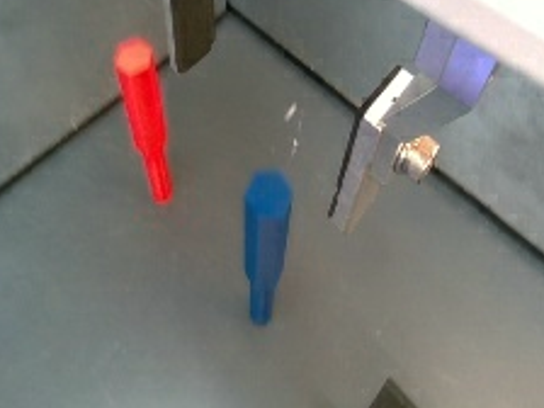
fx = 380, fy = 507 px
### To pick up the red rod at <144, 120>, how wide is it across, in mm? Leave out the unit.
21

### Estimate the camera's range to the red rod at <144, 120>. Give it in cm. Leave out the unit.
23.6

